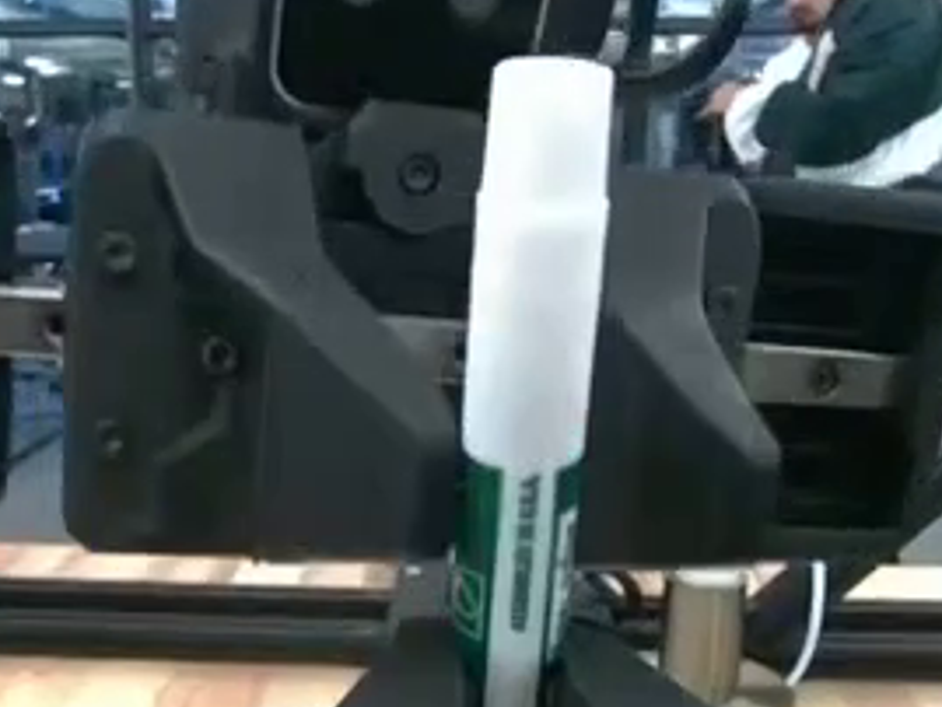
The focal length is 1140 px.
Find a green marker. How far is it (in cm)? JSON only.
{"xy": [544, 194], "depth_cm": 9.0}
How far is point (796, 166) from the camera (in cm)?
214.8
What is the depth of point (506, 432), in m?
0.095
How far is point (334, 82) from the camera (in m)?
0.185
